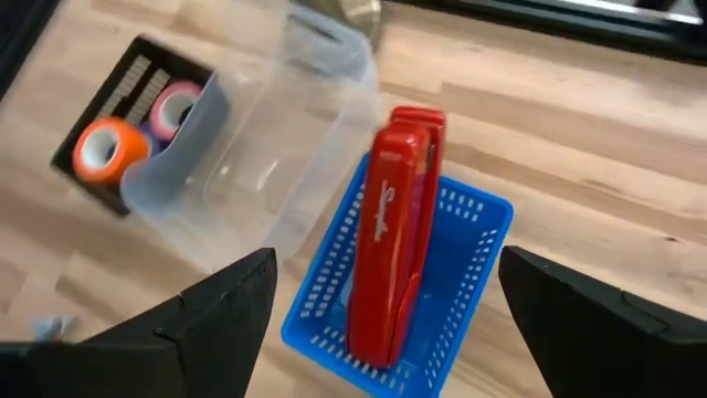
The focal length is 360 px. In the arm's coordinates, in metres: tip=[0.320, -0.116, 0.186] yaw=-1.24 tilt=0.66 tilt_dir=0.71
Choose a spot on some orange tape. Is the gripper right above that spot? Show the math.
Orange tape: pixel (112, 145)
Where the gripper would land: (439, 277)
Gap right in the image ≈ -0.305 m
Gap up in the image ≈ 0.125 m
Image right, in the arm's axes = (cos(yaw), sin(yaw)) = (cos(-1.24), sin(-1.24)) = (0.325, -0.946)
Image up, in the arm's axes = (-sin(yaw), cos(yaw)) = (0.946, 0.325)
Move = gap right * image right + gap up * image up = -0.305 * (0.325, -0.946) + 0.125 * (0.946, 0.325) = (0.019, 0.329) m
Goal = tip + move = (0.320, -0.116) + (0.019, 0.329) = (0.339, 0.213) m
Length of the move = sqrt(0.019^2 + 0.329^2) = 0.330 m
Lined up (within 0.02 m)? 0.330 >= 0.02, so no
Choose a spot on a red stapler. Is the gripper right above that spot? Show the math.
Red stapler: pixel (409, 144)
Where the gripper would land: (439, 277)
Gap right in the image ≈ -0.006 m
Gap up in the image ≈ 0.068 m
Image right, in the arm's axes = (cos(yaw), sin(yaw)) = (cos(-1.24), sin(-1.24)) = (0.325, -0.946)
Image up, in the arm's axes = (-sin(yaw), cos(yaw)) = (0.946, 0.325)
Move = gap right * image right + gap up * image up = -0.006 * (0.325, -0.946) + 0.068 * (0.946, 0.325) = (0.062, 0.028) m
Goal = tip + move = (0.320, -0.116) + (0.062, 0.028) = (0.382, -0.088) m
Length of the move = sqrt(0.062^2 + 0.028^2) = 0.068 m
Lined up (within 0.02 m)? 0.068 >= 0.02, so no
